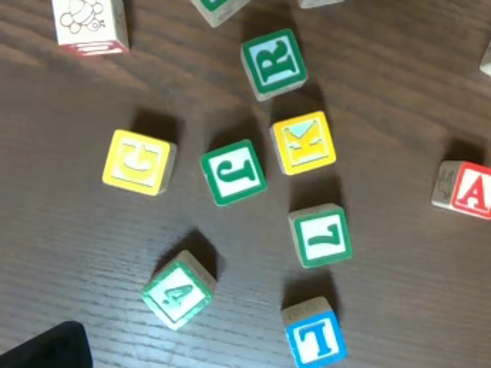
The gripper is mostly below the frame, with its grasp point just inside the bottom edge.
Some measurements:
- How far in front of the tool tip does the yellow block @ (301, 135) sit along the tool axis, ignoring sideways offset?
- About 17.4 centimetres.
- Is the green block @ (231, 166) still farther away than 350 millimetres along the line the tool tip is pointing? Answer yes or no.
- No.
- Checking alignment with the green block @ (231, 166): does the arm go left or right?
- Left.
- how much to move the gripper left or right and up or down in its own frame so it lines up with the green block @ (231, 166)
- 4.2 centimetres left; 3.0 centimetres down.
